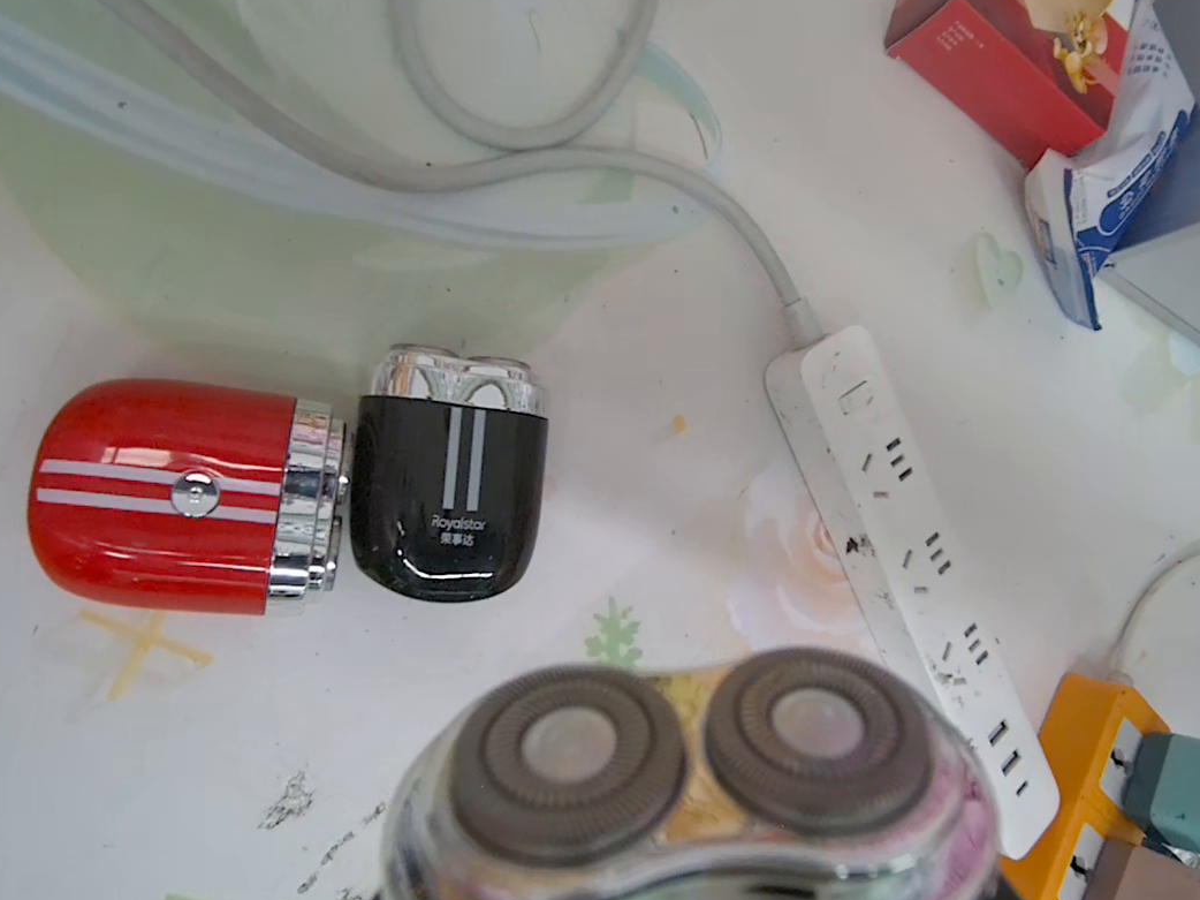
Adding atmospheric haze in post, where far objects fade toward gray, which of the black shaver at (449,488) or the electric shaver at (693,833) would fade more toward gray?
The black shaver.
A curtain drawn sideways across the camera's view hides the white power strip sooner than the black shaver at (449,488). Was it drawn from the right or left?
Right.
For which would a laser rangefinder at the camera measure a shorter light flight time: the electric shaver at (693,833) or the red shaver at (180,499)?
The electric shaver.
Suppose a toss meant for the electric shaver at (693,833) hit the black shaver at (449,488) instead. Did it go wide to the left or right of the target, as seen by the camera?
Left.
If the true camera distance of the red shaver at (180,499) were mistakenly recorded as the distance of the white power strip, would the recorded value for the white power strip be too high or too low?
Too low.
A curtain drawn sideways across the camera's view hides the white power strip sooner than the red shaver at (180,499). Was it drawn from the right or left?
Right.
